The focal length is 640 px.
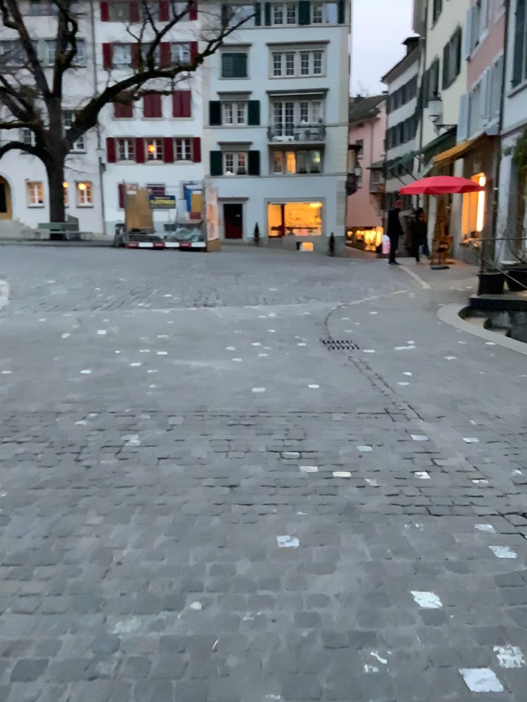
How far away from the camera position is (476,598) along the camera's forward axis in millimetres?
2321

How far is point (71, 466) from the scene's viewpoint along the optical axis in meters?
3.45

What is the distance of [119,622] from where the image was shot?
2.12 metres

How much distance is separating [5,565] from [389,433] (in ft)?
8.06

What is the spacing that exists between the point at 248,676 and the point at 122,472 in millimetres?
1674

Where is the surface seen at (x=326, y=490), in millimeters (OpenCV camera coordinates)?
(317, 705, 3233)

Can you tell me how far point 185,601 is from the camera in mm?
2251

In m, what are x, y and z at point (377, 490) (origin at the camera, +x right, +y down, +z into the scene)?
(0.58, 0.71, 3.24)

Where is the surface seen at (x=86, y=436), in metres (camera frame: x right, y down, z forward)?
(-1.08, 0.53, 3.92)

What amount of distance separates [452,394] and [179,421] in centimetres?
214

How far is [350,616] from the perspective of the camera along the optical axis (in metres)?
2.19

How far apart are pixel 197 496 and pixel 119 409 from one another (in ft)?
5.03

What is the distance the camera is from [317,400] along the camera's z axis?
4.79 metres

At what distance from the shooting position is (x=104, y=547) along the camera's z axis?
260cm

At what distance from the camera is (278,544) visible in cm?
267

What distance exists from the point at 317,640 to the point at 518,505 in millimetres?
1490

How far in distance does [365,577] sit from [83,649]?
3.43 ft

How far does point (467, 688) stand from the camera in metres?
1.87
